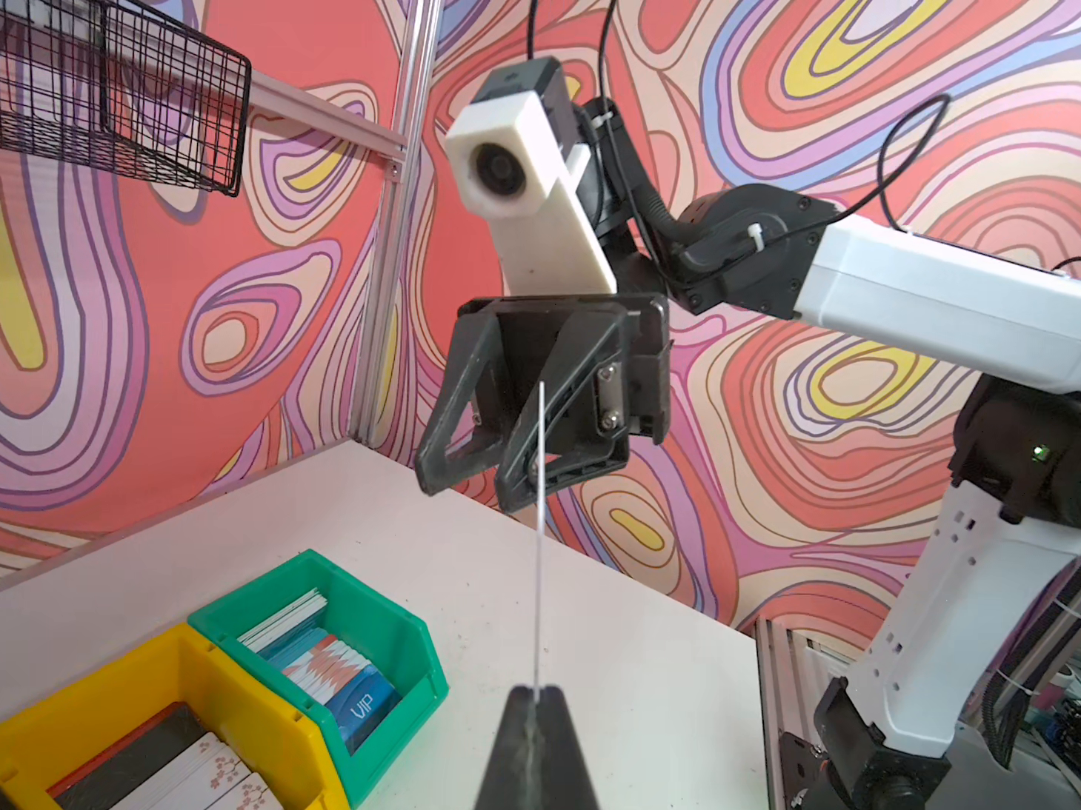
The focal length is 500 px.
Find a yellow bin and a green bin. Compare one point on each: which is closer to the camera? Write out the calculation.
Yellow bin: at (65, 729), depth ≈ 32.1 cm
Green bin: at (376, 627), depth ≈ 46.4 cm
Depths: 32.1 < 46.4
Closer to the camera: yellow bin
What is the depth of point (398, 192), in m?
0.78
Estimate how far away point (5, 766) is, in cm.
27.6
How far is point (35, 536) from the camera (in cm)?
49.7
